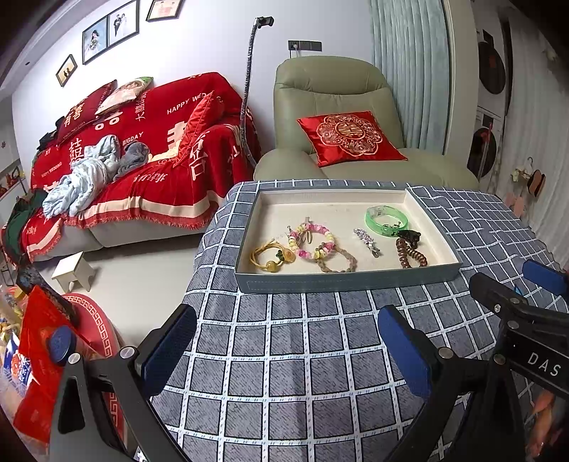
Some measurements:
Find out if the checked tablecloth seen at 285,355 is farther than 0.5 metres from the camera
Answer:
no
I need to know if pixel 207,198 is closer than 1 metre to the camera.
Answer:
yes
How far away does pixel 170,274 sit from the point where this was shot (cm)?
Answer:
Estimated at 104.3 centimetres.
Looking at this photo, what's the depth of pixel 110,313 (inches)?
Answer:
Approximately 33.0 inches.
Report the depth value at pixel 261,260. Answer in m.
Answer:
I'd say 0.296 metres.
